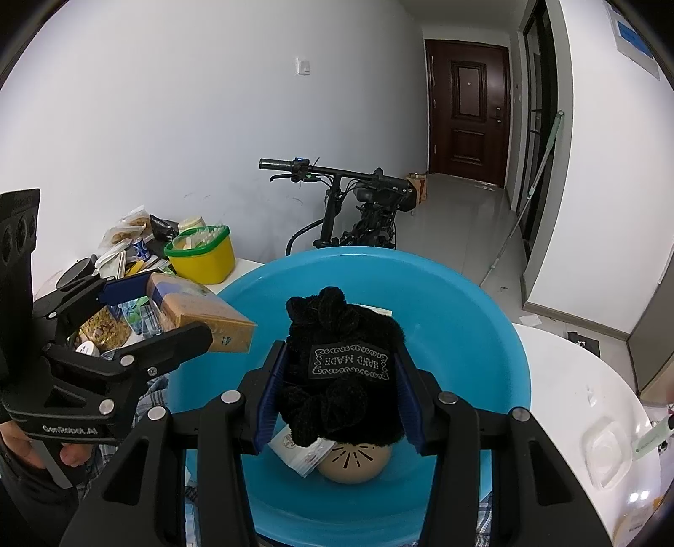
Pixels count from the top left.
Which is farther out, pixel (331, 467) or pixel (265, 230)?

That's pixel (265, 230).

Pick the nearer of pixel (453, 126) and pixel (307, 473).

Pixel (307, 473), I think.

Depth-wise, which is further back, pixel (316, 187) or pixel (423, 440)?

Pixel (316, 187) is more distant.

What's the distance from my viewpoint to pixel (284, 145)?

Roughly 101.5 cm from the viewpoint.

